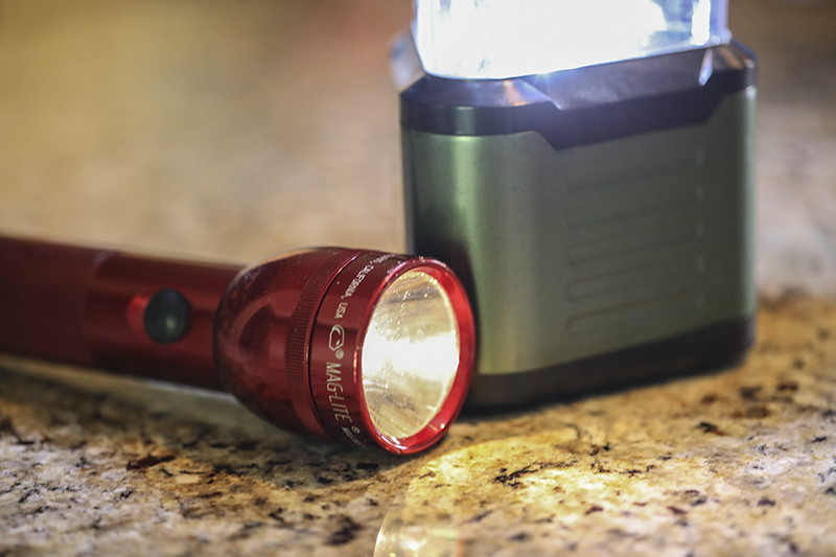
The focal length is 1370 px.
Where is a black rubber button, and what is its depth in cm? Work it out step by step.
Pixel: (166, 317)
Opposite edges: (161, 343), (172, 289)
Span in pixels = √((172 - 161)² + (343 - 289)²) = 55 px
Physical span ≈ 1.7 cm
Depth = focal length × physical span / span in pixels = 1370 × 1.7 / 55 = 42.3 cm
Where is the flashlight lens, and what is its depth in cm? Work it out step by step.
Pixel: (409, 355)
Opposite edges: (396, 437), (421, 272)
Span in pixels = √((421 - 396)² + (437 - 272)²) = 167 px
Physical span ≈ 4.8 cm
Depth = focal length × physical span / span in pixels = 1370 × 4.8 / 167 = 39.4 cm
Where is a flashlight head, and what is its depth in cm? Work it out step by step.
Pixel: (348, 346)
Opposite edges: (216, 325), (471, 365)
Span in pixels = √((471 - 216)² + (365 - 325)²) = 258 px
Physical span ≈ 7.3 cm
Depth = focal length × physical span / span in pixels = 1370 × 7.3 / 258 = 38.8 cm
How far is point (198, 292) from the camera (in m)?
0.43
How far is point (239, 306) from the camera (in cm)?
39.9
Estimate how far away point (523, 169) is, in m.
0.40
